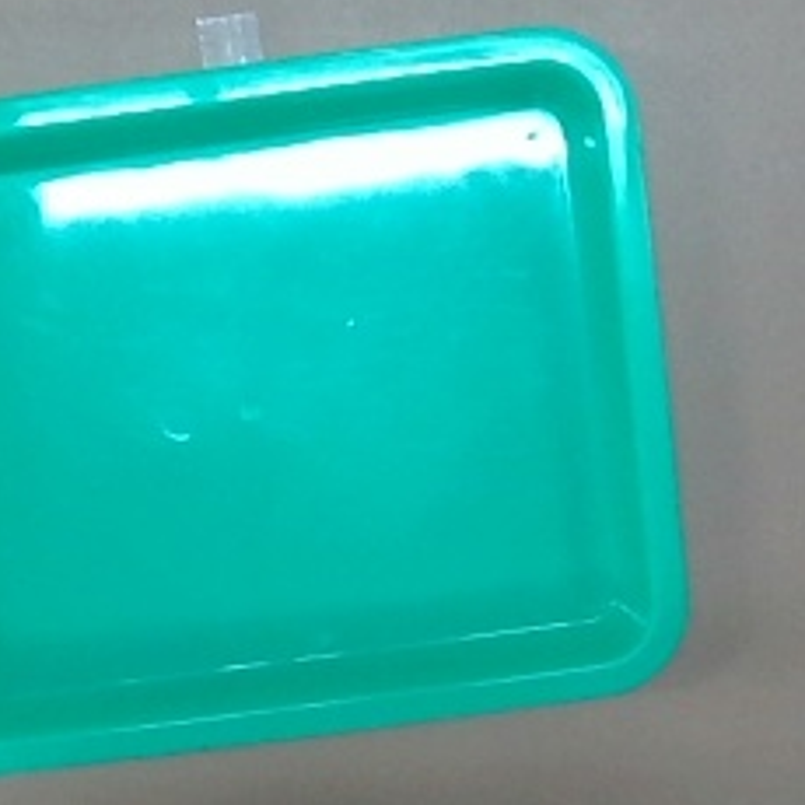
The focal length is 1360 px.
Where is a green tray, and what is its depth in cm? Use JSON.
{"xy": [243, 383], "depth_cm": 56.0}
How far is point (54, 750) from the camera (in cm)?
54.8
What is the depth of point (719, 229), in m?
0.56
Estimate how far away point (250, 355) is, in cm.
55.8
